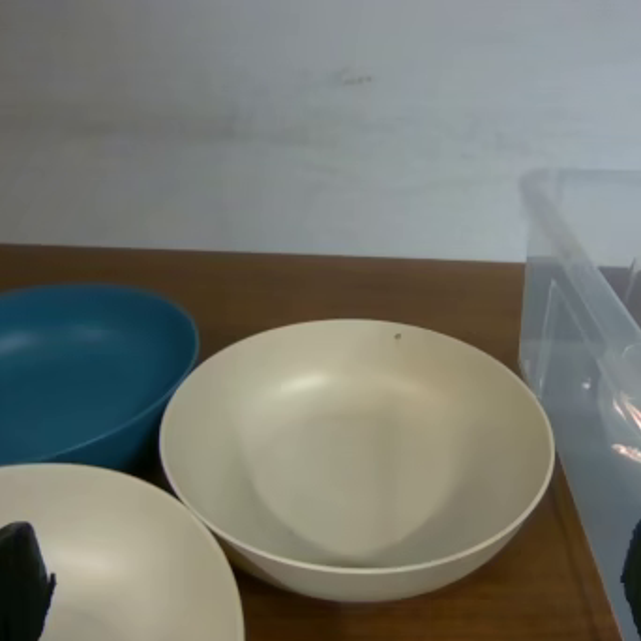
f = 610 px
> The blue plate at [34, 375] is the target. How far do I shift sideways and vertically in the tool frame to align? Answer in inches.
8.6 left and 5.5 down
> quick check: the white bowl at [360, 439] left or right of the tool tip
right
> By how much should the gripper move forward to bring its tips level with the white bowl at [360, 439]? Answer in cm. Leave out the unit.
23.7
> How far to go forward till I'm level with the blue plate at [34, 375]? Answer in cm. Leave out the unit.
30.0
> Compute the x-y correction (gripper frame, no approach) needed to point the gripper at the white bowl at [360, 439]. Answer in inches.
0.4 right and 5.8 down
